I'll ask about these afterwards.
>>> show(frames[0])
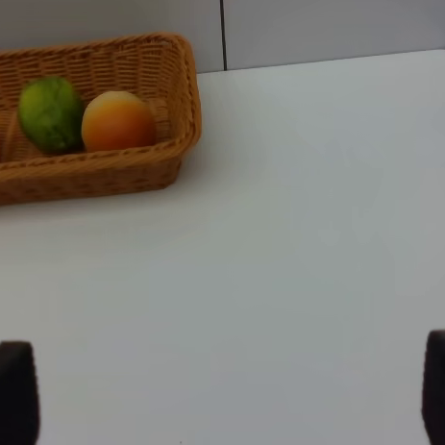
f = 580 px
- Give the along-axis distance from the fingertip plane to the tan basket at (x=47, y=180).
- 391 millimetres
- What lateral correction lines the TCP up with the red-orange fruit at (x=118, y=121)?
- left 74 millimetres
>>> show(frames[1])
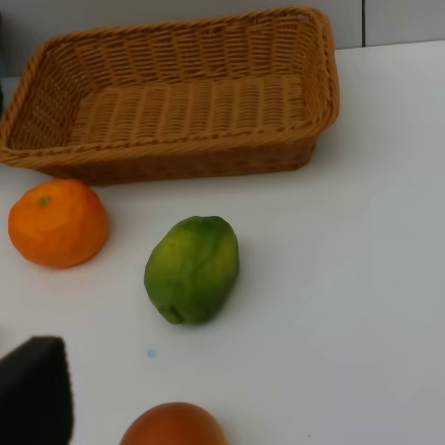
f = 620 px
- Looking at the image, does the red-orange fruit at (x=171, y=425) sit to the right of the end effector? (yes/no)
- no
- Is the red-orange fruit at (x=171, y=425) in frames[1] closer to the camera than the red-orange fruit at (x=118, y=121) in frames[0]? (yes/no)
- yes
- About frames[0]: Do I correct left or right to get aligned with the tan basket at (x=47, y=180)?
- left
